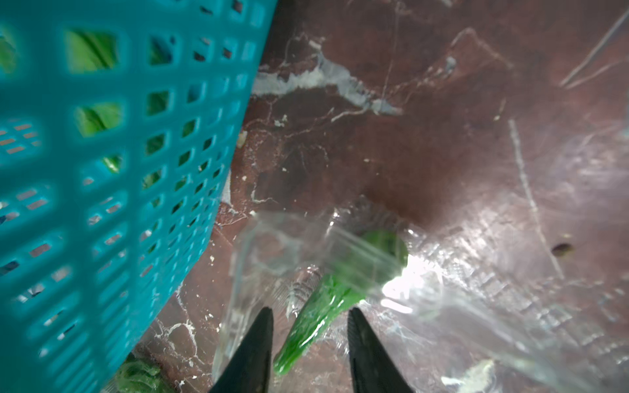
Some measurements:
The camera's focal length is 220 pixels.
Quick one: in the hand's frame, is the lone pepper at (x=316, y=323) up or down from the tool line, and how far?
Down by 2.2 centimeters.
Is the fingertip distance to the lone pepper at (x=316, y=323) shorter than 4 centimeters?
Yep.
